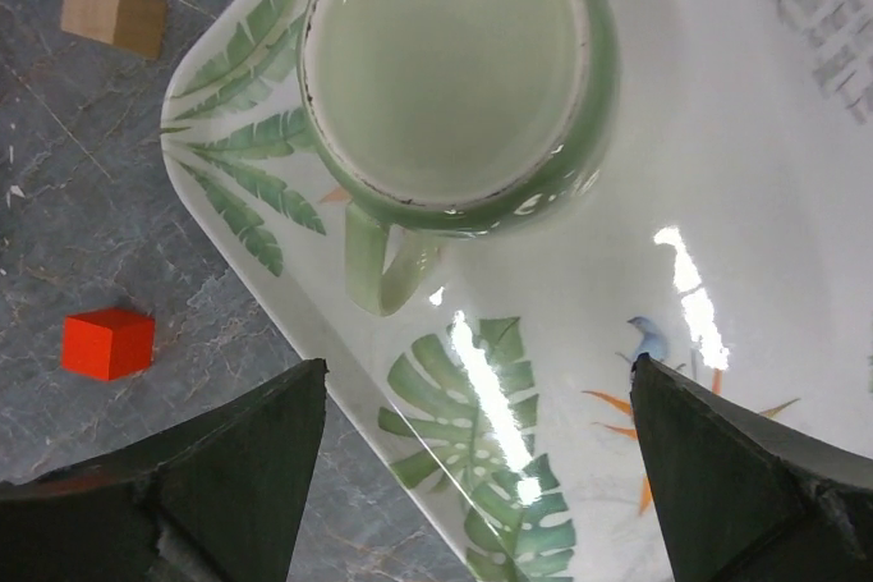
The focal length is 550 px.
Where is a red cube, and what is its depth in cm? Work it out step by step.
Position in the image: (109, 335)
Endpoints: (108, 308), (108, 380)
Span in pixels = 380 - 308 = 72 px
True span ≈ 3.4 cm
Distance from the camera = focal length · true span / span in pixels = 550 · 3.4 / 72 = 26.0 cm
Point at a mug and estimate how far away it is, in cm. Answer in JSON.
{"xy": [462, 90], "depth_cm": 13.0}
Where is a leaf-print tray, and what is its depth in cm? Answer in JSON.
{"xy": [786, 250], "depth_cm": 20.4}
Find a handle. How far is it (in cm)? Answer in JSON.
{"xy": [384, 287], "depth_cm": 23.6}
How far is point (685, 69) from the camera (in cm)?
20.1
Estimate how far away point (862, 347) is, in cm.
20.5
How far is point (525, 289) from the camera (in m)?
0.224
